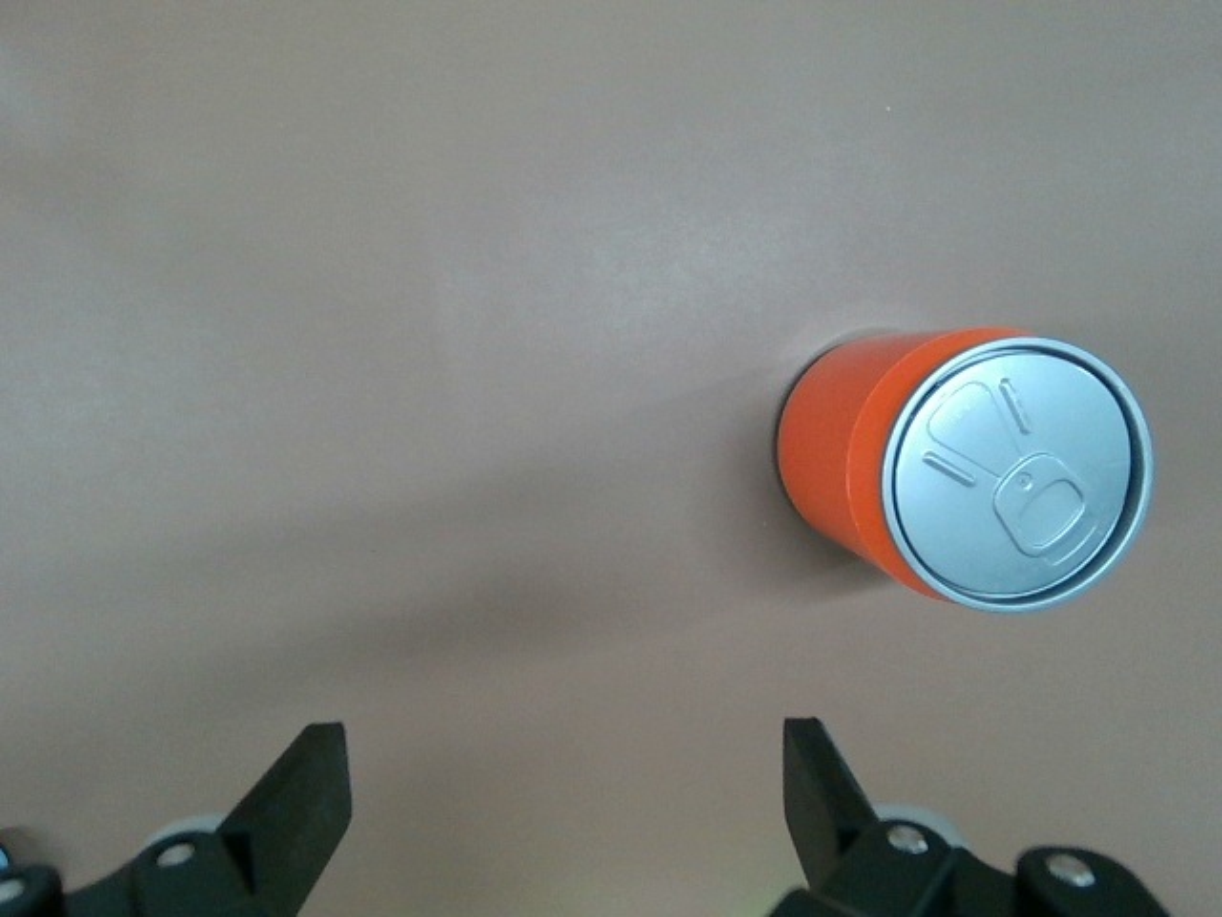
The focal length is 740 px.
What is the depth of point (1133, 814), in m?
0.695
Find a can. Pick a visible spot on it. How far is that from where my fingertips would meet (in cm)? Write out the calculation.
Where the fingertips would meet: at (567, 730), depth ≈ 16.4 cm
Can: at (978, 459), depth ≈ 43.6 cm
Forward = object depth - fingertip depth = 43.6 - 16.4 = 27.2 cm
Right of the fingertips ≈ 22.6 cm
Down from the fingertips ≈ -6.1 cm
Distance = sqrt(forward^2 + right^2 + down^2) = sqrt(27.2^2 + 22.6^2 + (-6.1)^2) = 35.9 cm
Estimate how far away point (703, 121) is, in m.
0.594
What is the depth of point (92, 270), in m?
0.584
